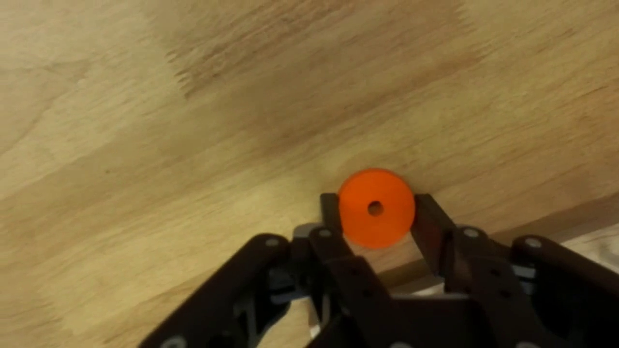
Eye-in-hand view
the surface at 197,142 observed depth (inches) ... 6.6
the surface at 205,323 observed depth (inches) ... 3.3
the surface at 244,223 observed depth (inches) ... 6.8
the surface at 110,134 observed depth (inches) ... 6.6
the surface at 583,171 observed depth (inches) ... 6.7
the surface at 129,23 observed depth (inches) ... 6.4
